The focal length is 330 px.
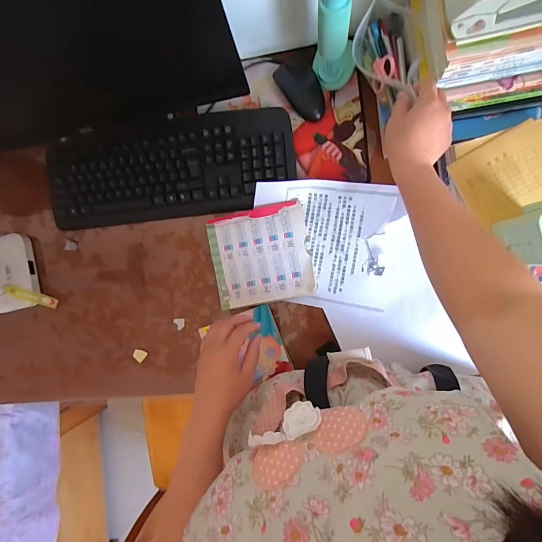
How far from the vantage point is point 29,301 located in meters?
0.62

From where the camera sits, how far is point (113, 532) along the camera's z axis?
143.7cm

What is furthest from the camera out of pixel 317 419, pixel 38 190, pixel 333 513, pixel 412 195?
pixel 38 190

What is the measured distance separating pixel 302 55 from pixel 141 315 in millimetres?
544

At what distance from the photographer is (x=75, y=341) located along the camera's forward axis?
0.63m

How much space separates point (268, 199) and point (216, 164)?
0.353 feet

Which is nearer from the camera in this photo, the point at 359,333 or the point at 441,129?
the point at 441,129

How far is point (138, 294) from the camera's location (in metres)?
0.61

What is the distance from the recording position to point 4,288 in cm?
60.1

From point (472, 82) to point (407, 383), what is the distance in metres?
0.41

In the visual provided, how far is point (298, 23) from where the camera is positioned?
51.6cm

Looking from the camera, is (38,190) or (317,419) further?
(38,190)

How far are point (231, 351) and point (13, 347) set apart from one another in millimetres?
524

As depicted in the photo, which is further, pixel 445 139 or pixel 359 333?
pixel 359 333

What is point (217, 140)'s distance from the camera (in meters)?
0.55

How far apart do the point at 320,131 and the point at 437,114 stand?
8.19 inches

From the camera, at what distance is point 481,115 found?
50.4cm

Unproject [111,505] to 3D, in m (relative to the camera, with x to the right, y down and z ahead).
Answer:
(-0.699, 1.029, 1.450)

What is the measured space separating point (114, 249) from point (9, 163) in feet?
1.14

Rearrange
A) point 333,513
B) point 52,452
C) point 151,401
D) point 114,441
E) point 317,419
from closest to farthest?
point 333,513 < point 317,419 < point 151,401 < point 52,452 < point 114,441

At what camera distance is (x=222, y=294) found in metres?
0.56

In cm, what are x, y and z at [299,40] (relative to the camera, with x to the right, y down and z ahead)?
(4.8, -38.4, 55.1)

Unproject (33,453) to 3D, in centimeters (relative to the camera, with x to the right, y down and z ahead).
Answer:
(-78.8, 60.6, 109.5)
